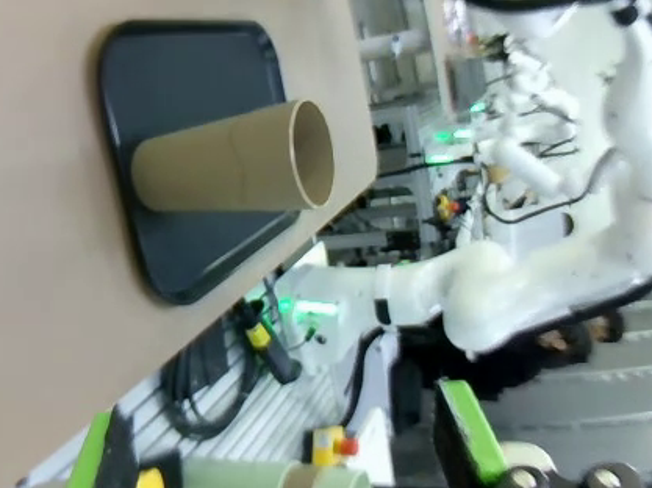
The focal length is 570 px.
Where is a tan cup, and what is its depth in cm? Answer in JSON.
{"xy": [265, 160], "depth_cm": 40.4}
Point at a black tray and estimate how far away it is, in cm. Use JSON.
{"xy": [171, 74], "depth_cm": 54.4}
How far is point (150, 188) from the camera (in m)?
0.472
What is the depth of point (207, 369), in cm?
77.6
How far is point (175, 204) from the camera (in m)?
0.471
